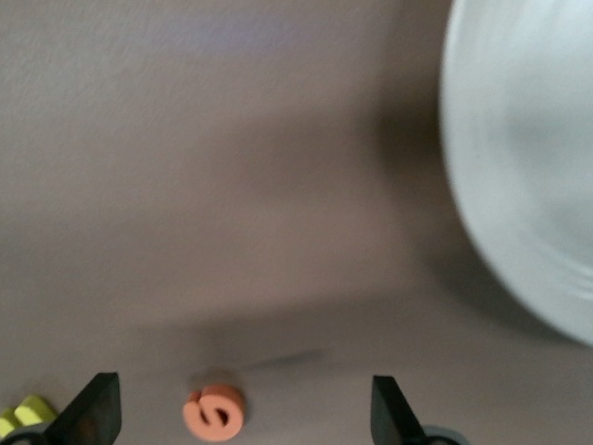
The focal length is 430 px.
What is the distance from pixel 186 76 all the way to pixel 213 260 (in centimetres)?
7.1

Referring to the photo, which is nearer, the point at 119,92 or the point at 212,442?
the point at 119,92

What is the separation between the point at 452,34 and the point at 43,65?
0.453 feet

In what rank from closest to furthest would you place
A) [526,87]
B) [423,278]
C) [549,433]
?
[526,87], [423,278], [549,433]

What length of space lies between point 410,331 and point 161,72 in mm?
142

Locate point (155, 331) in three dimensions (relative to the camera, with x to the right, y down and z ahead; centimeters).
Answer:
(-6.1, 4.8, 18.2)

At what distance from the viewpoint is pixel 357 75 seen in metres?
0.152

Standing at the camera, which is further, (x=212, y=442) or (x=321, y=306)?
(x=212, y=442)

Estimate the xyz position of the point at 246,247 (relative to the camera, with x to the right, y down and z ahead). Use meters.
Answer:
(-0.020, 0.010, 0.171)

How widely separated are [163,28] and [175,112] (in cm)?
2.8

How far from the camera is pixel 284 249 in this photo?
171mm

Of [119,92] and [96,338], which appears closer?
[119,92]

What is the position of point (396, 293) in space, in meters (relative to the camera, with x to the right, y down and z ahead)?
(0.041, 0.029, 0.176)

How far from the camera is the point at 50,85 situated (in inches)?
6.00

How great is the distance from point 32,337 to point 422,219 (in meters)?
0.175

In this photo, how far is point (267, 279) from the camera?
175mm

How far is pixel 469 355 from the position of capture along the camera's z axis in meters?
0.185

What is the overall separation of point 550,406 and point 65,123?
23.6cm

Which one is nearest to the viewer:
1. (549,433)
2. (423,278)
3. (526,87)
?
(526,87)

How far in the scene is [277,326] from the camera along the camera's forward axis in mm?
181

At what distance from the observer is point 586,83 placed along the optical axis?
0.487 feet

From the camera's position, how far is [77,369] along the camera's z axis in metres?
0.188

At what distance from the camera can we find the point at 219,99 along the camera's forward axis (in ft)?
0.507
